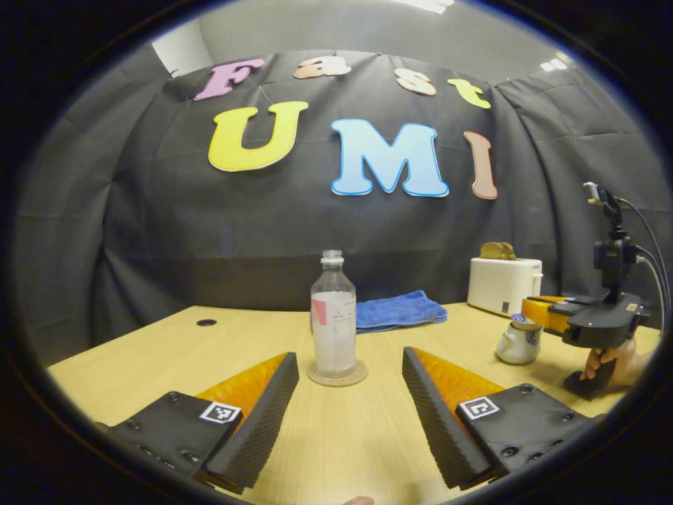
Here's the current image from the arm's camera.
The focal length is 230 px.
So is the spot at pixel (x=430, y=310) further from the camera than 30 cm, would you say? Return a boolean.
true
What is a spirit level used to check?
A spirit level is used to check whether a surface is perfectly horizontal or vertical.
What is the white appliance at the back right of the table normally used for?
Toasting bread
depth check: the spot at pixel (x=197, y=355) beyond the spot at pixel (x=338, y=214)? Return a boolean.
false
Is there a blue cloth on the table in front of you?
Yes, a blue cloth is lying on the table behind the bottle.
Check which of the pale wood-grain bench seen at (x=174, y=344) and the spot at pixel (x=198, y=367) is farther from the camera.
the pale wood-grain bench seen at (x=174, y=344)
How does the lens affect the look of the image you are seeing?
It is a wide fisheye view with curved distortion and dark corners.
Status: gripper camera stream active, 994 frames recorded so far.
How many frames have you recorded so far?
I have recorded 994 frames so far.
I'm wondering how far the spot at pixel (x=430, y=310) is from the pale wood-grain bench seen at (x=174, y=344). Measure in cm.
65.6 cm
